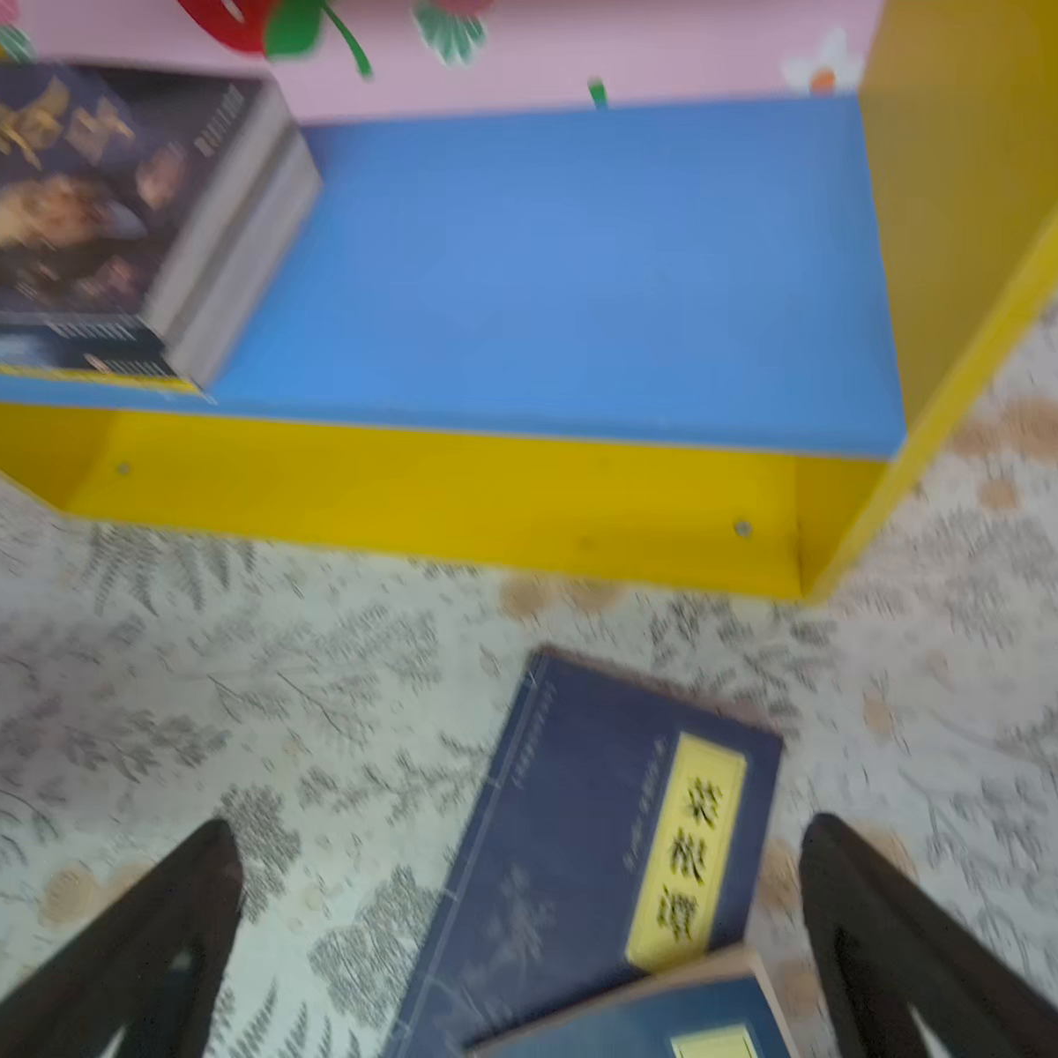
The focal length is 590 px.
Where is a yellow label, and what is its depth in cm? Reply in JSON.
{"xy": [704, 784], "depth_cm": 27.5}
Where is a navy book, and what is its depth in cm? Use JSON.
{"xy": [704, 1011], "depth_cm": 21.7}
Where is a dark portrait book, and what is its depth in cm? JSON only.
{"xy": [69, 214], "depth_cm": 26.7}
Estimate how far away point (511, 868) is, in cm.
27.7
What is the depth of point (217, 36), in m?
0.491
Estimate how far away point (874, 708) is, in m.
0.296
